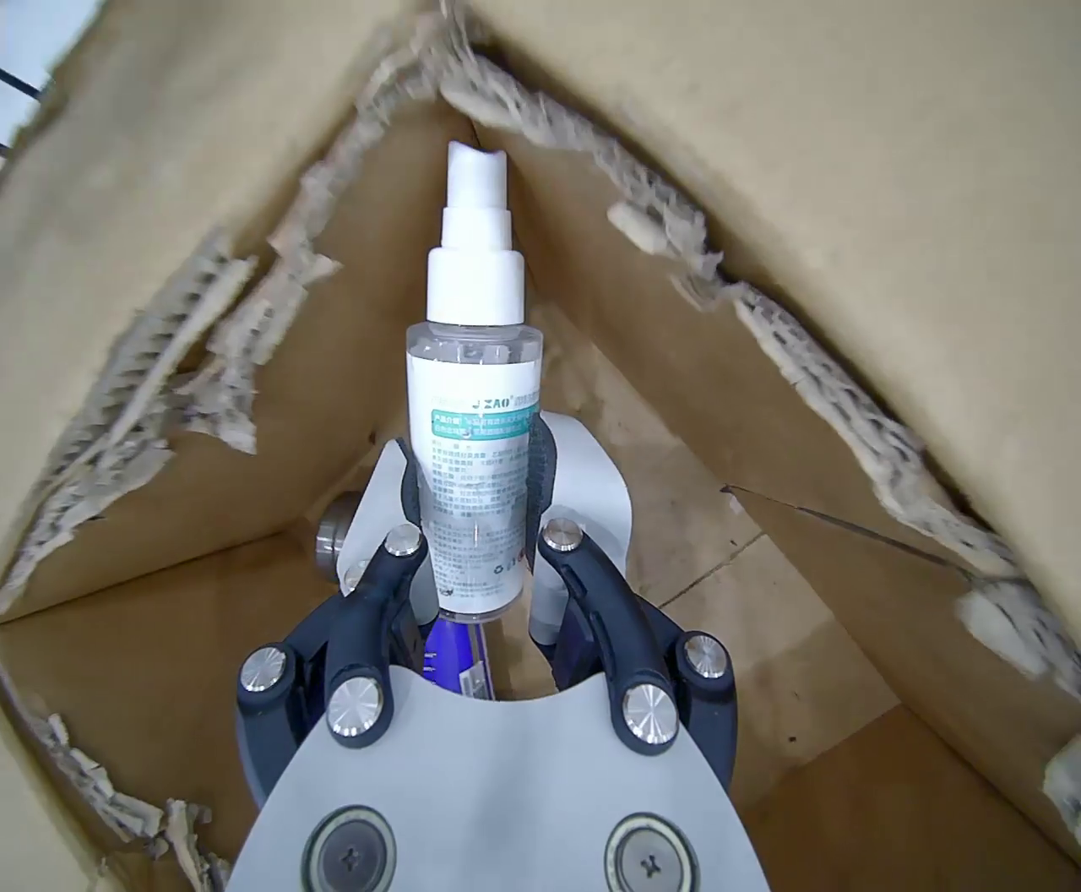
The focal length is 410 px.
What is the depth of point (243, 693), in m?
0.066
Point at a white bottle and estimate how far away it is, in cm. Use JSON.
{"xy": [470, 361], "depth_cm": 9.8}
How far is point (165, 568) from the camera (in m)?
0.174
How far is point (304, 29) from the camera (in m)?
0.071
